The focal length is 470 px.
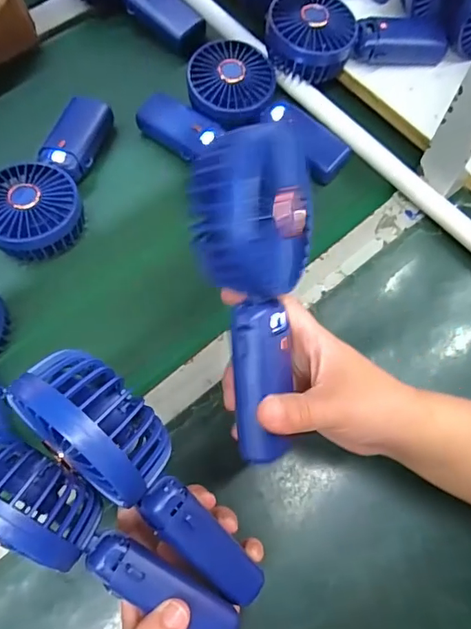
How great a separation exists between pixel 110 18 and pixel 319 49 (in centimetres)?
25.8

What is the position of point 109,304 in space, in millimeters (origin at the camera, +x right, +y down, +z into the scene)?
(-121, -9, 463)

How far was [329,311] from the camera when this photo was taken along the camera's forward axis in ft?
1.374

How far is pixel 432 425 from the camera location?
285mm

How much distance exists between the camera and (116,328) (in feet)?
1.495

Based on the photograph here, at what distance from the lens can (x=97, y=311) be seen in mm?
460

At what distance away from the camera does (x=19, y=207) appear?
42.3cm

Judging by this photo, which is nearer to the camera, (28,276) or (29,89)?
(28,276)

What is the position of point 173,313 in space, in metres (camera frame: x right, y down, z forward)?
(-0.061, -0.001, 0.465)

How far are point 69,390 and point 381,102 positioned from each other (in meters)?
0.427

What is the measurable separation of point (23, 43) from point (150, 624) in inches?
22.20

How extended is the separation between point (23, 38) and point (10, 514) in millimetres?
505

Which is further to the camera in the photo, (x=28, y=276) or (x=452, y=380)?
(x=28, y=276)

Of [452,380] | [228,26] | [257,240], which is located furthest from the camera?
[228,26]

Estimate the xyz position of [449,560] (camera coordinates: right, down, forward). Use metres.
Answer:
(0.165, 0.189, 0.345)

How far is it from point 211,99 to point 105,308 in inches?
8.97

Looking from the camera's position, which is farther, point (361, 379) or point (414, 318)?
point (414, 318)

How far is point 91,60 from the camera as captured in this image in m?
0.555

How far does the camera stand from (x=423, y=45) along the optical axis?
18.89 inches

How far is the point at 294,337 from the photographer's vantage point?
0.291m

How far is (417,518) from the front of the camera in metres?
0.354

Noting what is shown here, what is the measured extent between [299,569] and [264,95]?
0.430 metres

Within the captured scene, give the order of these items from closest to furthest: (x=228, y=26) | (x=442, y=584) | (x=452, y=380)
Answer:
(x=442, y=584) < (x=452, y=380) < (x=228, y=26)
